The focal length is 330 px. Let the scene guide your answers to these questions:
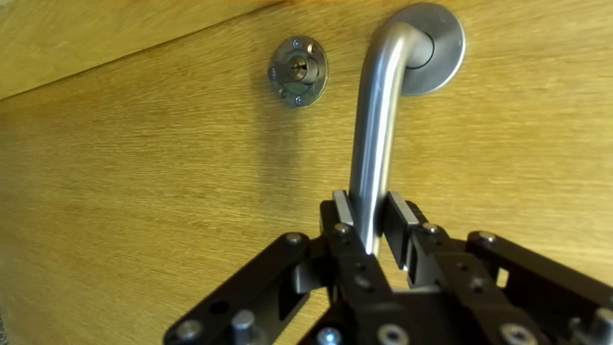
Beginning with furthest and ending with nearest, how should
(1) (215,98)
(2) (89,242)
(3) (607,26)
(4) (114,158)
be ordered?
1. (2) (89,242)
2. (4) (114,158)
3. (1) (215,98)
4. (3) (607,26)

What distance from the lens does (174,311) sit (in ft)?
1.227

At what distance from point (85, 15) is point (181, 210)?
0.187 m

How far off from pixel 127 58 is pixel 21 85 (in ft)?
0.716

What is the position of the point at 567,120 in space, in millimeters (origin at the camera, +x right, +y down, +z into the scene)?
(128, -25, 158)

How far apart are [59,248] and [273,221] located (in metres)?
0.459

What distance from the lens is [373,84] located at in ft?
0.490

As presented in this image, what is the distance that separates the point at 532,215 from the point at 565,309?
0.308ft

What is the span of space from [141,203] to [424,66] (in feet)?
1.088

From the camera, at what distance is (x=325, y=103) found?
227 mm

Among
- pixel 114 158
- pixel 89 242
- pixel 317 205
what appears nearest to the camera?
pixel 317 205

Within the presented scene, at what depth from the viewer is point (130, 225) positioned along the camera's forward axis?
39.7 centimetres

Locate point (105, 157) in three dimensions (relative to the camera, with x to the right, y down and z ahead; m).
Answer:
(-0.244, -0.018, 0.406)

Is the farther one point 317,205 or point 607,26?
point 317,205

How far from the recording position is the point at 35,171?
53.7cm

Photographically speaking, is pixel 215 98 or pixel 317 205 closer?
pixel 317 205

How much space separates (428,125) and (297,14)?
0.391 ft

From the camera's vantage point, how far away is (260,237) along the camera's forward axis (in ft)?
0.924

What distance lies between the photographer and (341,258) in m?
0.100

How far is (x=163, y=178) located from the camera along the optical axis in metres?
0.345

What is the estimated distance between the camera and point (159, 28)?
26.0cm

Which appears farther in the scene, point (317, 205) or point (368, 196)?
point (317, 205)

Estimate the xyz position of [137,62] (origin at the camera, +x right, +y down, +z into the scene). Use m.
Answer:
(-0.169, -0.114, 0.339)
